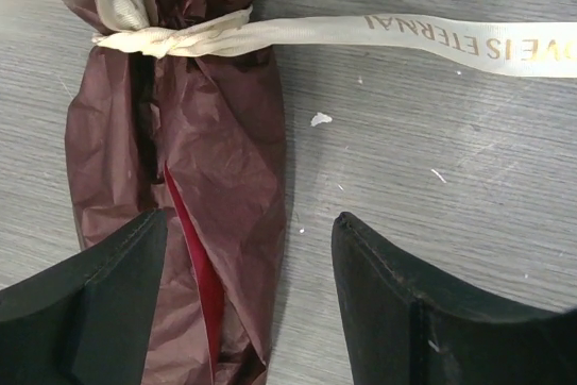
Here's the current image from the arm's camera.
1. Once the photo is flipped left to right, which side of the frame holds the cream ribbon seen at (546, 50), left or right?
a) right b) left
b
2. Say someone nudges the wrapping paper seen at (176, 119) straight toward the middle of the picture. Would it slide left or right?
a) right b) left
a
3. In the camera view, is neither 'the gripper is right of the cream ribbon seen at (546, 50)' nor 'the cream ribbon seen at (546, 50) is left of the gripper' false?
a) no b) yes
a
